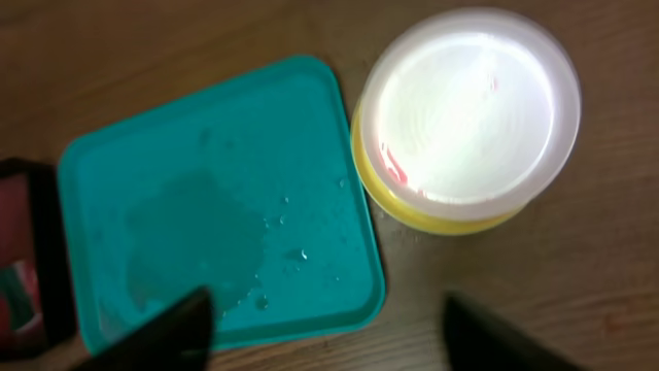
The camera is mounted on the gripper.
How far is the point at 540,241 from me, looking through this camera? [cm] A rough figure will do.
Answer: 31
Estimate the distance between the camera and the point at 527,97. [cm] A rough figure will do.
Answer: 30
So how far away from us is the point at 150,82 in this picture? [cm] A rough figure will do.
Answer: 45
